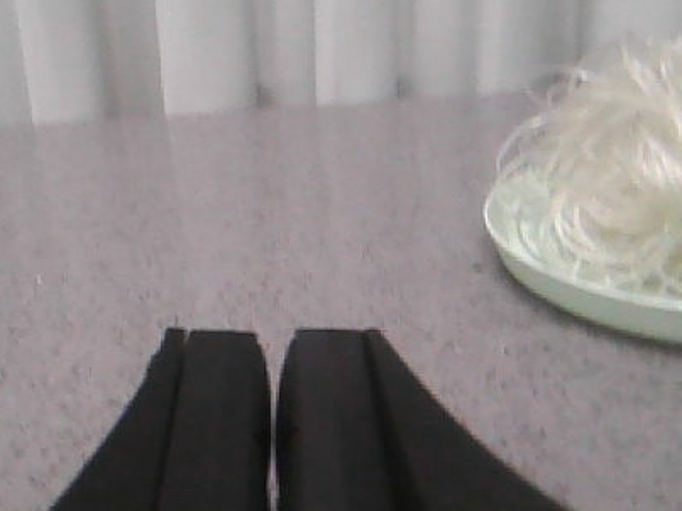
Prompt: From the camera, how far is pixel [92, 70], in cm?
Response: 70.2 centimeters.

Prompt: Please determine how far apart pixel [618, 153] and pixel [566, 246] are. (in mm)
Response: 50 millimeters.

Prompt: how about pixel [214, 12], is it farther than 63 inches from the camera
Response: No.

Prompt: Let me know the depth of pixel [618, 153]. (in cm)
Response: 37.7 centimeters.

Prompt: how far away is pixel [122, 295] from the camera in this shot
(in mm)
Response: 384 millimeters.

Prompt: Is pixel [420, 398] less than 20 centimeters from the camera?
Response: Yes.

